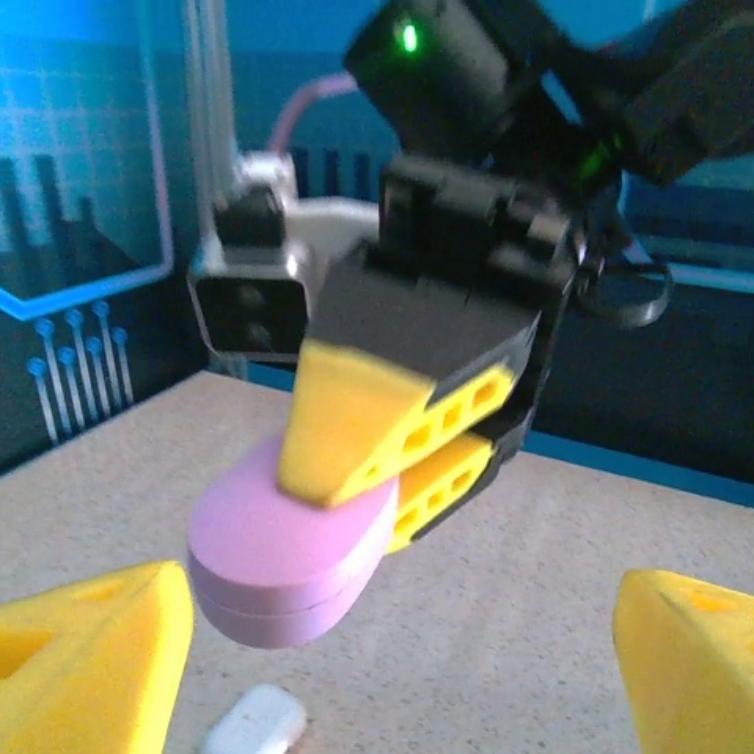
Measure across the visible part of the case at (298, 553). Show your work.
True size ≈ 4.1 cm
Opposite edges: (190, 515), (369, 578)
Apparent size = sqrt((369 - 190)^2 + (578 - 515)^2) = 190 px
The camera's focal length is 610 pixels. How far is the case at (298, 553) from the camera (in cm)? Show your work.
Distance = focal length * true size / apparent size = 610 * 4.1 / 190 = 13.2 cm
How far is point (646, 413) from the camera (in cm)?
67.8
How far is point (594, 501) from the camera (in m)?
0.60
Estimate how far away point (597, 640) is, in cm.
44.4
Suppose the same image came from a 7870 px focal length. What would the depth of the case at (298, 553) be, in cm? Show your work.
Distance = focal length * true size / apparent size = 7870 * 4.1 / 190 = 169.8 cm
